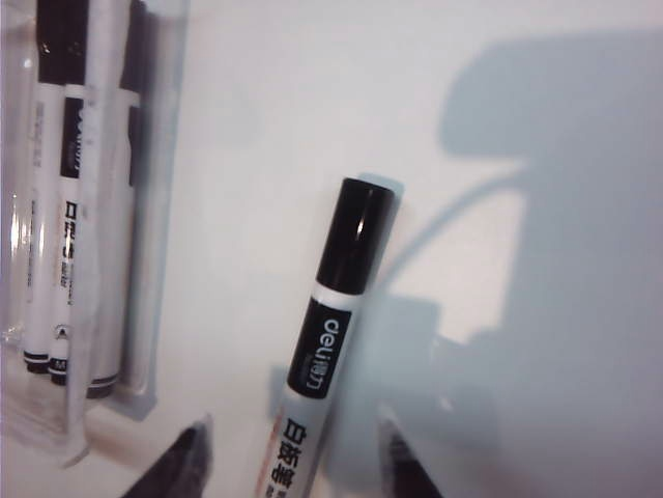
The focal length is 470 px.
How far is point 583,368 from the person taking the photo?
118mm

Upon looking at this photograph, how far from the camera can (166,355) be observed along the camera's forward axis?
0.584ft

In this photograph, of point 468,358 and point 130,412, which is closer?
point 468,358

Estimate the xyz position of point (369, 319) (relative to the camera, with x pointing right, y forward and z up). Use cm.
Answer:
(1.0, 14.2, -2.2)

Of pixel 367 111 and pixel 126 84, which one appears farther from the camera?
pixel 126 84

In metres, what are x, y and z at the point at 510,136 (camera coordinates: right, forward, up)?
(0.045, 0.122, 0.029)

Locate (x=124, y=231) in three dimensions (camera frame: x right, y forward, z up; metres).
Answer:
(-0.076, 0.169, 0.006)

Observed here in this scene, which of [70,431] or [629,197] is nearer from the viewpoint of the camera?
[629,197]

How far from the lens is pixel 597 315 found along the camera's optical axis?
0.381ft

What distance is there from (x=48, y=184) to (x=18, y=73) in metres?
0.069

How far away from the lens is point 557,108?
0.117m

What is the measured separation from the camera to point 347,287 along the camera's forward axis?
5.15 inches

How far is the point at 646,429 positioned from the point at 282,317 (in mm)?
103

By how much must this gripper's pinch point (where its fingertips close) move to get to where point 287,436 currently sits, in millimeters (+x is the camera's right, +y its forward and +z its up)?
(-6, 44, -19)

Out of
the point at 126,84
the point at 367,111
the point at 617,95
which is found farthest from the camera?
the point at 126,84

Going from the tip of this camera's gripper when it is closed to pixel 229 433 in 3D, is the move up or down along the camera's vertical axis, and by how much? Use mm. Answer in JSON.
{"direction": "down", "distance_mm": 28}

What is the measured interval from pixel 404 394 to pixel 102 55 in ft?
0.443

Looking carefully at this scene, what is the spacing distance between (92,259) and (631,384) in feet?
0.522

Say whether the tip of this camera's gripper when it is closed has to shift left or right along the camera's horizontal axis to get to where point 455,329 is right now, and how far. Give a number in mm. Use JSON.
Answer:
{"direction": "right", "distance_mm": 42}

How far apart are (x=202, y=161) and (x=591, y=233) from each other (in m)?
0.123

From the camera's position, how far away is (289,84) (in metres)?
0.148

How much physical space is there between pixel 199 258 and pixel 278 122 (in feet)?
0.184

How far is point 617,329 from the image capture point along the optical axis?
0.114m

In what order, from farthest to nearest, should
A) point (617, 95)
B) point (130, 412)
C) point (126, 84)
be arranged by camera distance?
point (130, 412) > point (126, 84) > point (617, 95)

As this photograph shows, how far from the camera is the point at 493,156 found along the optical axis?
0.124 m

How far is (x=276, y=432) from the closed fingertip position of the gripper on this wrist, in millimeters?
52

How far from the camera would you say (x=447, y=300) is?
132mm
